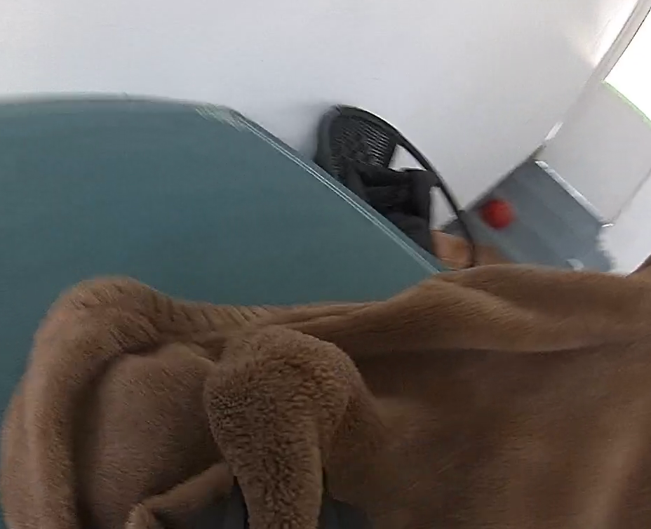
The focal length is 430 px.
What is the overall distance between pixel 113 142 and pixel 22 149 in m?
0.113

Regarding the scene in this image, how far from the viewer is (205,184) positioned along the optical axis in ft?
1.444

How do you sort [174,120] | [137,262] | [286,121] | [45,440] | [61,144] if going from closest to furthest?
1. [45,440]
2. [137,262]
3. [61,144]
4. [174,120]
5. [286,121]

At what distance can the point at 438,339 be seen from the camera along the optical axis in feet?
0.551

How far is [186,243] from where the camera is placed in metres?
0.332

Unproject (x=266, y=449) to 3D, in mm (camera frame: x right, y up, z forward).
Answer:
(-12, -39, 86)

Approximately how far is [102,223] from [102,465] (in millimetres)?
241

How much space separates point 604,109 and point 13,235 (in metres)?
3.361

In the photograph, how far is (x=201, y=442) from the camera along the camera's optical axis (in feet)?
0.391

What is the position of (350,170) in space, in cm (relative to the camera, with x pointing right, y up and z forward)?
(6.1, 22.5, 101.6)

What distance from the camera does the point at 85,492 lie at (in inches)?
4.09

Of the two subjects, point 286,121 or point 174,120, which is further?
point 286,121

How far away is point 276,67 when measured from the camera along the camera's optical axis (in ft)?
2.480

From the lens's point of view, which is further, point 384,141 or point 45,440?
point 384,141

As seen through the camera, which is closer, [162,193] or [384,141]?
[162,193]

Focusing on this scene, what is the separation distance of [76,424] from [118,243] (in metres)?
0.204

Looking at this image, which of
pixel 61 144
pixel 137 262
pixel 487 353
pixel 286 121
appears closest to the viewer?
pixel 487 353

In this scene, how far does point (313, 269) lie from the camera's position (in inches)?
15.21

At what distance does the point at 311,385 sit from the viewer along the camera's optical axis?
0.099 metres

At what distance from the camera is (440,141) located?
4.669 feet

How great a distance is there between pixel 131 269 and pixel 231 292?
73 millimetres

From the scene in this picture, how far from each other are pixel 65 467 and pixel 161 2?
61.4cm

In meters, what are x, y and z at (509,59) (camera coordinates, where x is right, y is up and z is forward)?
(0.656, 0.756, 1.323)
